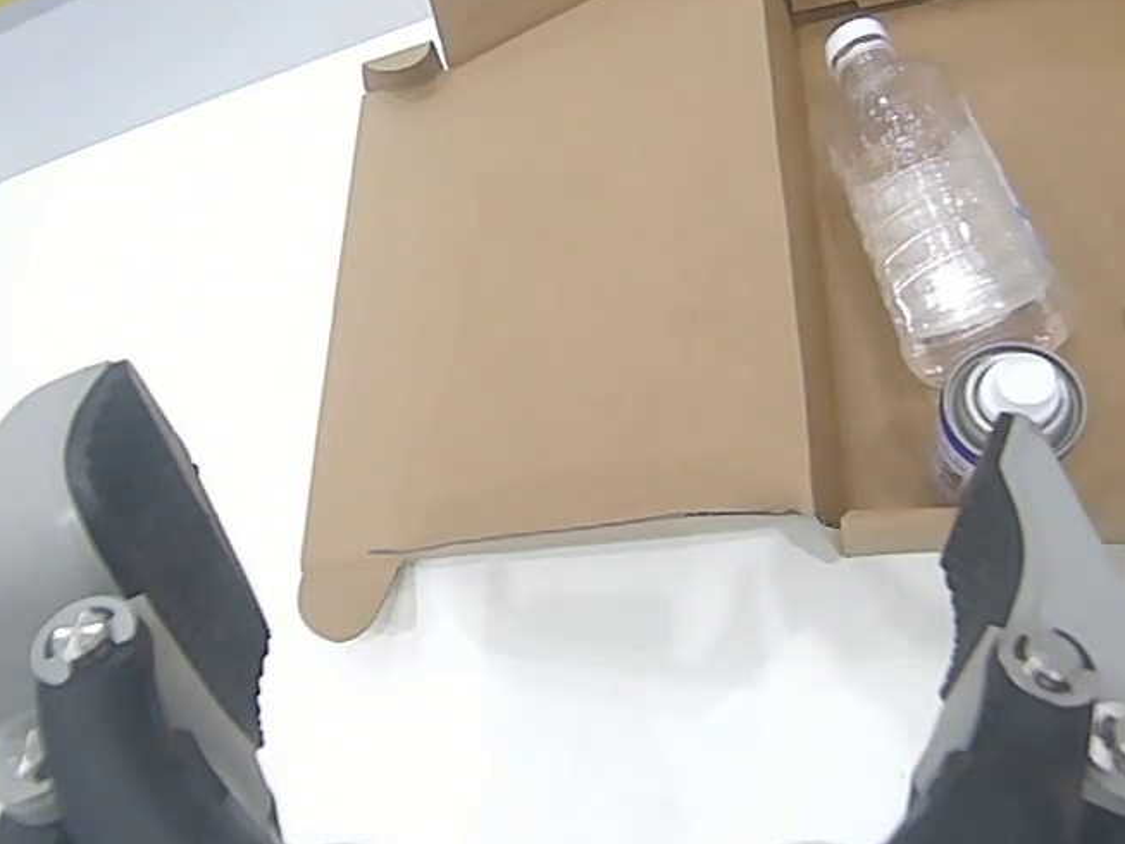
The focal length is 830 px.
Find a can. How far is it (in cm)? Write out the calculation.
Pixel: (1000, 378)
Endpoints: (936, 438), (1079, 378)
Apparent size = sqrt((1079 - 936)^2 + (438 - 378)^2) = 155 px
Real size: about 4.7 cm
Distance = focal length * real size / apparent size = 830 * 4.7 / 155 = 25.2 cm
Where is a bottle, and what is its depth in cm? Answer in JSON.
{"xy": [962, 271], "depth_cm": 33.2}
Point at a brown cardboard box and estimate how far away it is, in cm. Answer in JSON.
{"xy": [610, 302], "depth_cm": 38.6}
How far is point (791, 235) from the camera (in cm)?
35.6
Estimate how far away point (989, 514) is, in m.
0.108
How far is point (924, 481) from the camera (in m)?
0.355
